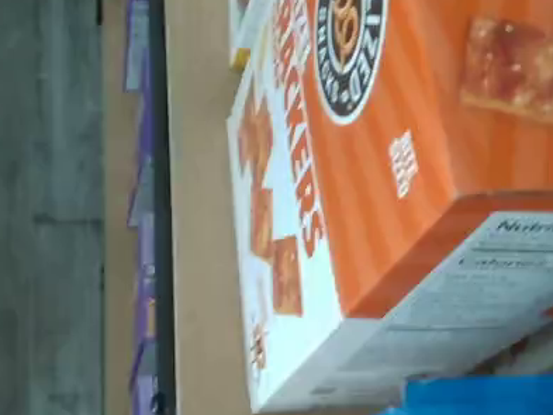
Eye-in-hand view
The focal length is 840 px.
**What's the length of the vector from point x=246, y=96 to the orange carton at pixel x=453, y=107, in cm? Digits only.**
19.0

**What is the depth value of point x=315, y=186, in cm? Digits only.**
25.1

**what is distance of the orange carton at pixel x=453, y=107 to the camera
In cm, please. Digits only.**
17.1

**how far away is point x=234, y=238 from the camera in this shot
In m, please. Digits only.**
0.380

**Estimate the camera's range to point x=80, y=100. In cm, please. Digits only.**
121.4

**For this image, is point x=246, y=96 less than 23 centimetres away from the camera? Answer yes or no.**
no

